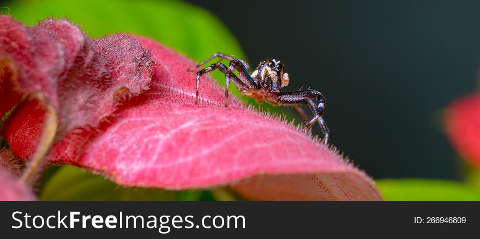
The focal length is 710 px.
The distance between the lens and the red fuzzy leaf at pixel (209,144) is 53 millimeters.
The jumping spider at pixel (267,86) lies at a distance from the red fuzzy leaf at pixel (209,144) of about 28 millimeters.
